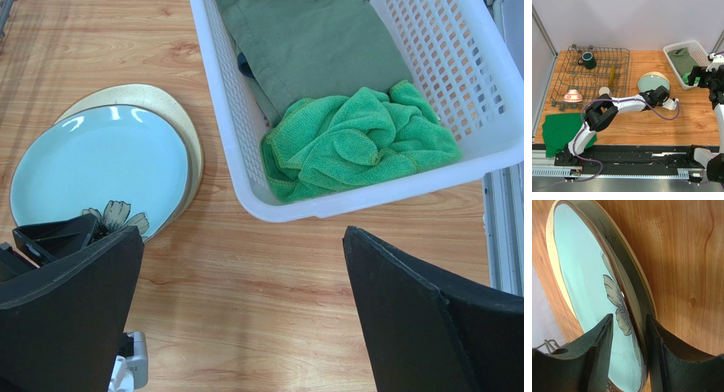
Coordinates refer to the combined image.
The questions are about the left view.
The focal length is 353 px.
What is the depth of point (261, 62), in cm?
39.5
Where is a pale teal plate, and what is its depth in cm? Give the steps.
Pixel: (100, 168)
Opposite edges: (21, 161), (189, 175)
Size in pixels = sqrt((189 - 21)**2 + (175 - 161)**2) = 169 px
Real size ~ 19.7 cm
Depth = focal length * real size / size in pixels = 353 * 19.7 / 169 = 41.1 cm
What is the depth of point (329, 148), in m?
0.327
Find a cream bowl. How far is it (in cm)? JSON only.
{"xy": [182, 122], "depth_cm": 41.7}
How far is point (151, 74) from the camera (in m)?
0.465
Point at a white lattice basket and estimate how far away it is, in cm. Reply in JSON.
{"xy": [505, 122], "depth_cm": 30.9}
